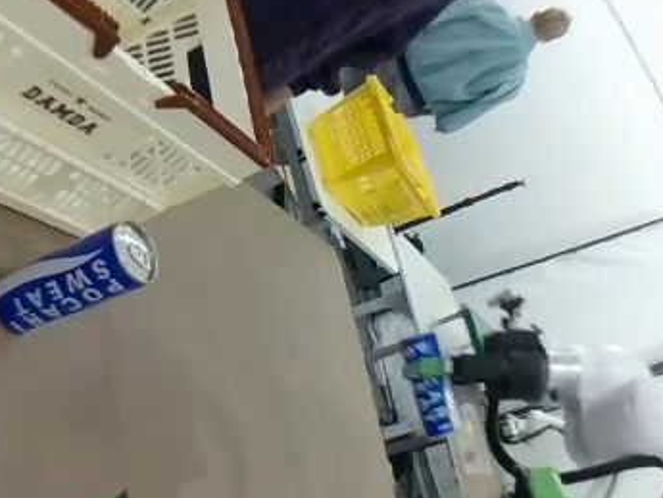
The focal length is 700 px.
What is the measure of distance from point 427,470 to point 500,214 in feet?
6.022

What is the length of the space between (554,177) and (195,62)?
435.6 cm

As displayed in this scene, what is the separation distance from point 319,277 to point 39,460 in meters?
0.841

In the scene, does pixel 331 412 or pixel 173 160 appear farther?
pixel 331 412

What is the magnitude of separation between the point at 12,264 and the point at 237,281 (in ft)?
1.429

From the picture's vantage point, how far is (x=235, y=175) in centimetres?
62.0

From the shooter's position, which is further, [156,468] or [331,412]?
[331,412]

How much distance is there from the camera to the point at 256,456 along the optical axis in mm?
831

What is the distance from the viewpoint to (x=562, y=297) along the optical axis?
14.647ft

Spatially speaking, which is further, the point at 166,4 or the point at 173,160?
the point at 166,4

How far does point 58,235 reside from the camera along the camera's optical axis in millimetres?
628

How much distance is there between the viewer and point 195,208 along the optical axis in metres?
0.922

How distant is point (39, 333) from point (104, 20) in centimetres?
28.2

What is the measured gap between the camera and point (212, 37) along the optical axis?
2.265 feet

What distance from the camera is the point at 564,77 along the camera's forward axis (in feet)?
15.795

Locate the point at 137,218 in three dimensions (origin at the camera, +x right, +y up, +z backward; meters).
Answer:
(-0.187, 0.031, -0.654)

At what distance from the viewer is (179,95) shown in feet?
1.623

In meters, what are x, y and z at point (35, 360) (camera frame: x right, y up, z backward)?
(-0.248, -0.091, -0.541)

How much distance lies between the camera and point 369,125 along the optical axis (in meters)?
1.741

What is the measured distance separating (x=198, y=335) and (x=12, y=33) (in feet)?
1.615

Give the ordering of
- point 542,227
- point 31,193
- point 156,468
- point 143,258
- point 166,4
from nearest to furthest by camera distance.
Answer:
point 143,258, point 31,193, point 156,468, point 166,4, point 542,227

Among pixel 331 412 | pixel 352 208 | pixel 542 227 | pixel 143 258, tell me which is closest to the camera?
pixel 143 258

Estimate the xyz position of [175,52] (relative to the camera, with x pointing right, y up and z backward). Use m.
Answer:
(-0.163, 0.211, -0.710)
